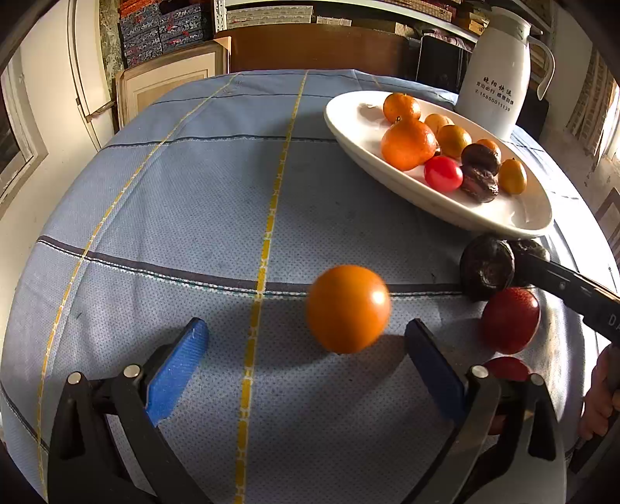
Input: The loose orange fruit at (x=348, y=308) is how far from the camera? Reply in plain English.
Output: Looks like 8.6 cm.
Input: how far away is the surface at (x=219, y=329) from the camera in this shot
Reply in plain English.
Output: 11.3 cm, roughly.
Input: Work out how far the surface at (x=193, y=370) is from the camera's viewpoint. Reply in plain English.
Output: The depth is 9.0 cm.
